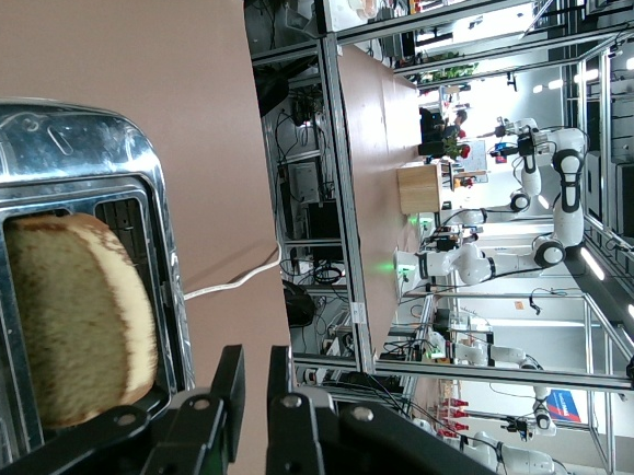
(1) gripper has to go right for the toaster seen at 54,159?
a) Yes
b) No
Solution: b
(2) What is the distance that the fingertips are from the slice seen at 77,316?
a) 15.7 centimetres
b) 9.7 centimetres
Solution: b
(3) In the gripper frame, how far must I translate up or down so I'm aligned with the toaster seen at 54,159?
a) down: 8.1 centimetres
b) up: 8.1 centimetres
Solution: b
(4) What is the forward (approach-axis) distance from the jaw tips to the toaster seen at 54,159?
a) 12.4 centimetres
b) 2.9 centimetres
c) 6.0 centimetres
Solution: c
